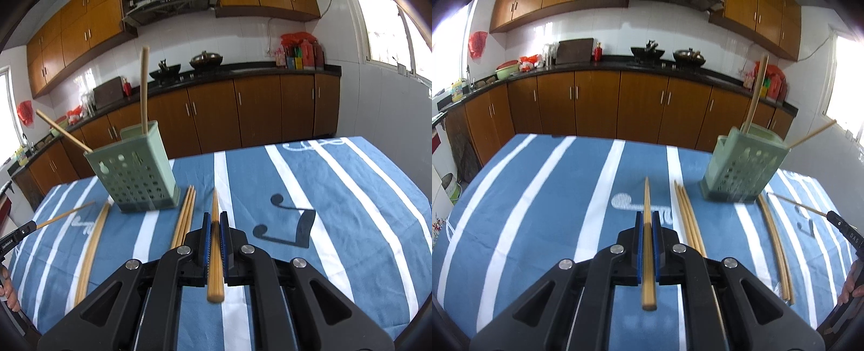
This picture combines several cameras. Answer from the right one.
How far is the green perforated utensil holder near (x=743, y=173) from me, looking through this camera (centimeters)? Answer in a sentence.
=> Relative to the camera, the green perforated utensil holder near (x=743, y=173) sits at a depth of 24.9 cm.
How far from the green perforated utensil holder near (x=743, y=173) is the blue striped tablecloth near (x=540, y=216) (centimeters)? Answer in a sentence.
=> The 3D distance between the blue striped tablecloth near (x=540, y=216) and the green perforated utensil holder near (x=743, y=173) comes to 33.6 cm.
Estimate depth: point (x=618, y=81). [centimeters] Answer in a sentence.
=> Point (x=618, y=81) lies at roughly 113.9 cm from the camera.
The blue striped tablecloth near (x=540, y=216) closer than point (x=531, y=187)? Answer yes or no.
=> Yes
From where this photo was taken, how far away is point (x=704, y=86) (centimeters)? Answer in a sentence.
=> The estimated depth of point (x=704, y=86) from the camera is 117.1 cm.
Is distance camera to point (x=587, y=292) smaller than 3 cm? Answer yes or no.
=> No
